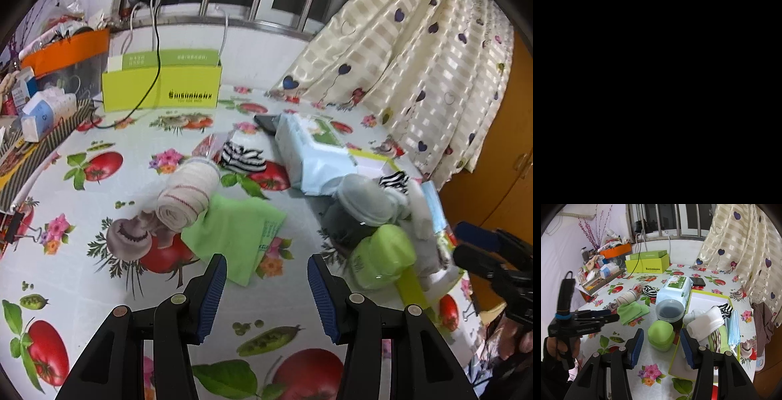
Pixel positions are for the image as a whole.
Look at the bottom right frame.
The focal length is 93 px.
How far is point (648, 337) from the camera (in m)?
0.184
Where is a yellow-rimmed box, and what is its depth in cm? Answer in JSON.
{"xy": [709, 296], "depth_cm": 30.4}
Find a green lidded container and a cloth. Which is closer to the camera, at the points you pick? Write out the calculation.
Green lidded container: pixel (661, 335), depth ≈ 17.3 cm
Cloth: pixel (631, 312), depth ≈ 30.3 cm
Comparison: 17.3 < 30.3
Answer: green lidded container
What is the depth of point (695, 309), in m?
0.219
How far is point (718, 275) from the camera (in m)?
0.479
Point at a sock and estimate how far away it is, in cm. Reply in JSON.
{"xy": [649, 292], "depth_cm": 35.0}
